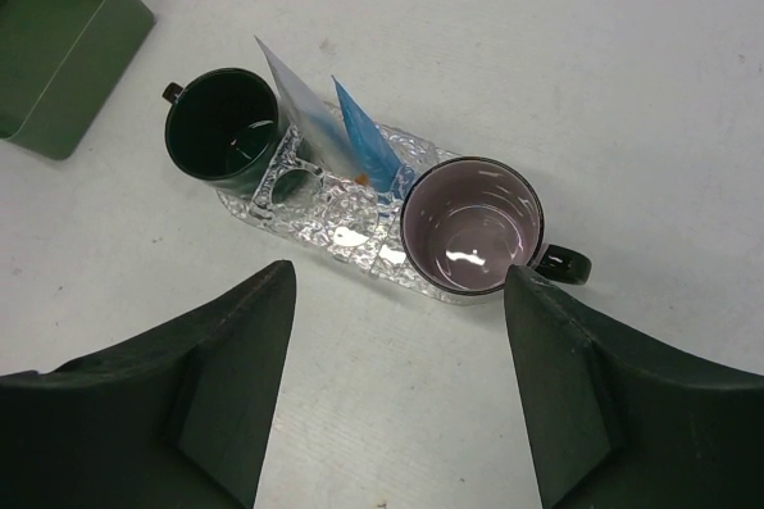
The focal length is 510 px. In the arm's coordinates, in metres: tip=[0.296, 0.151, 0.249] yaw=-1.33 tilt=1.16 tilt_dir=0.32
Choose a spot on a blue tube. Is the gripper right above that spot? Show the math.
Blue tube: at (365, 136)
Spot straight below the gripper: (460, 328)
Error right in the image ≈ -0.041 m
Error up in the image ≈ 0.101 m
Image right, in the arm's axes = (cos(yaw), sin(yaw)) = (cos(-1.33), sin(-1.33)) = (0.238, -0.971)
Image up, in the arm's axes = (-sin(yaw), cos(yaw)) = (0.971, 0.238)
Move = error right × image right + error up × image up = -0.041 × (0.238, -0.971) + 0.101 × (0.971, 0.238) = (0.088, 0.064) m
New position = tip + move = (0.296, 0.151) + (0.088, 0.064) = (0.384, 0.215) m
Length of the move = √(0.088² + 0.064²) = 0.109 m
Lined up (within 0.02 m)? 0.109 ≥ 0.02, so no
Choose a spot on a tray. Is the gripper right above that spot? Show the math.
Tray: at (336, 237)
Spot straight below the gripper: (460, 328)
Error right in the image ≈ -0.077 m
Error up in the image ≈ 0.057 m
Image right, in the arm's axes = (cos(yaw), sin(yaw)) = (cos(-1.33), sin(-1.33)) = (0.238, -0.971)
Image up, in the arm's axes = (-sin(yaw), cos(yaw)) = (0.971, 0.238)
Move = error right × image right + error up × image up = -0.077 × (0.238, -0.971) + 0.057 × (0.971, 0.238) = (0.037, 0.088) m
New position = tip + move = (0.296, 0.151) + (0.037, 0.088) = (0.333, 0.239) m
Length of the move = √(0.037² + 0.088²) = 0.095 m
Lined up (within 0.02 m)? 0.095 ≥ 0.02, so no
